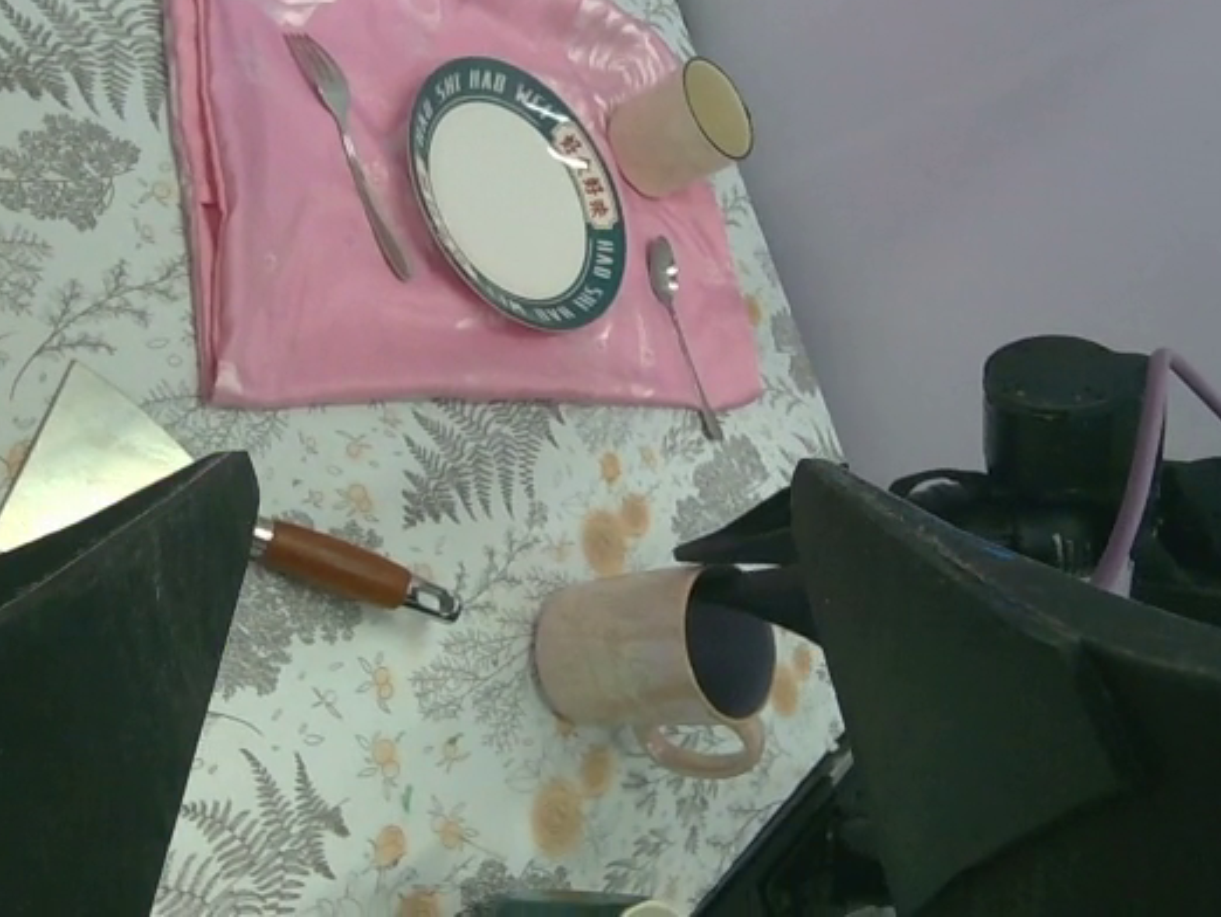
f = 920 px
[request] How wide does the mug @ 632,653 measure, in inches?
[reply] ~5.3 inches
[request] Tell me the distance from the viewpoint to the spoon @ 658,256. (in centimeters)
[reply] ~73.5 centimeters
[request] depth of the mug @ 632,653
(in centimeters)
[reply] ~49.4 centimeters
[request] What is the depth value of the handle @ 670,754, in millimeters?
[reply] ~552 millimeters
